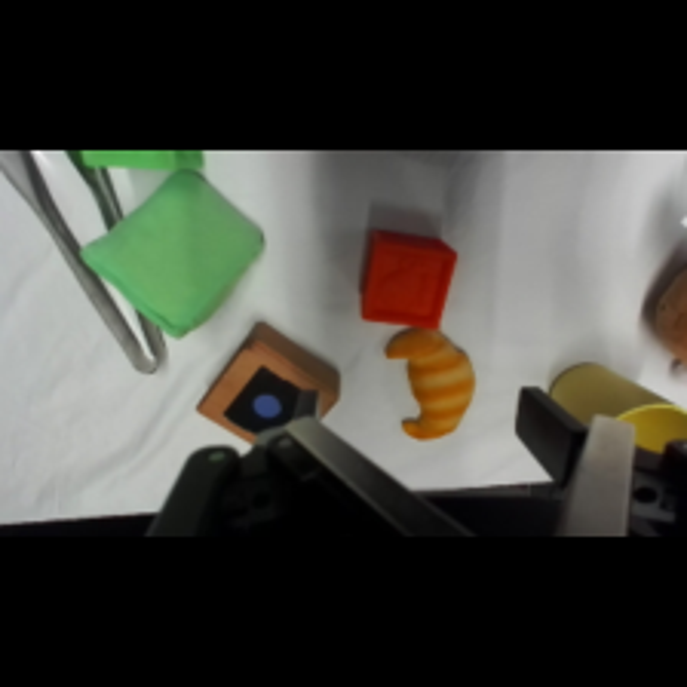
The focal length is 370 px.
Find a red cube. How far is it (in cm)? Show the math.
Location: (409, 277)
Endpoints: (366, 274), (448, 286)
Size in the image = sqrt((448 - 366)**2 + (286 - 274)**2) = 83 px
True size ~ 5.8 cm
Depth = focal length * true size / size in the image = 370 * 5.8 / 83 = 25.9 cm
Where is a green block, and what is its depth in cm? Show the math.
Location: (176, 259)
Endpoints: (129, 302), (223, 201)
Size in the image = sqrt((223 - 129)**2 + (302 - 201)**2) = 138 px
True size ~ 9.8 cm
Depth = focal length * true size / size in the image = 370 * 9.8 / 138 = 26.3 cm
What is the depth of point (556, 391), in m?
0.336
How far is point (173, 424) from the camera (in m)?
0.367
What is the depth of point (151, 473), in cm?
39.1
